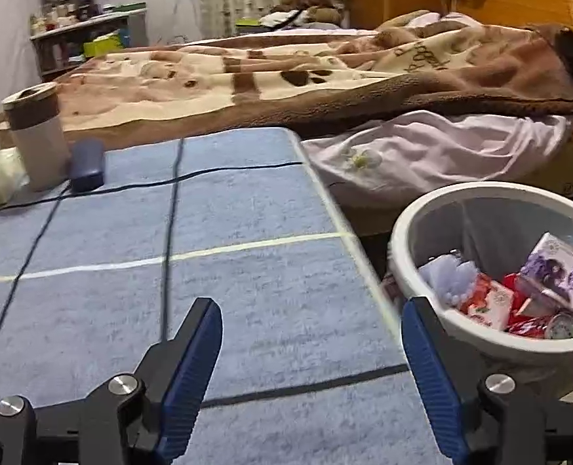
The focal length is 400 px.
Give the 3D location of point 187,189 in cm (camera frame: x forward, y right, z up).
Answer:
(45.0, -11.3, 4.8)

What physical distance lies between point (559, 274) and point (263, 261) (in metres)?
0.25

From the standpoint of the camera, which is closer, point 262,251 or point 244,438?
point 244,438

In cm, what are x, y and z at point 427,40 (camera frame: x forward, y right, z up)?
(99.3, 39.2, 54.0)

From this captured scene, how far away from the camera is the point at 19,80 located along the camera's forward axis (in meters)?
1.88

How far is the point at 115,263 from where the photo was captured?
0.35m

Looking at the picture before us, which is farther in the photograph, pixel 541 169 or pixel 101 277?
pixel 541 169

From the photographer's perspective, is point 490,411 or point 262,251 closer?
point 490,411

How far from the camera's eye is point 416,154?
697mm

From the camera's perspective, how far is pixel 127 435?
0.07 meters

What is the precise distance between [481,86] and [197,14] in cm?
227.1

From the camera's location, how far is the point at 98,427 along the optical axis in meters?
0.07

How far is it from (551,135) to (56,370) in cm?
90.6

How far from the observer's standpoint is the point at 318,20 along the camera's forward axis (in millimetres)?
2323

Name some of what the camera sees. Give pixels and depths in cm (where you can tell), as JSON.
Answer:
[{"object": "lidded cup", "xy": [36, 135], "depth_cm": 44.7}, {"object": "blue checked tablecloth", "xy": [254, 240], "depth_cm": 35.9}, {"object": "dark blue case", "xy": [87, 166], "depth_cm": 48.1}, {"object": "thin black cable", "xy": [191, 175]}]

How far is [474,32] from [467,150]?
0.51 m

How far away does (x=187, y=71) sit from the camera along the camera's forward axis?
3.822 feet

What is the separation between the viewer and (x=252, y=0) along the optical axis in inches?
94.05
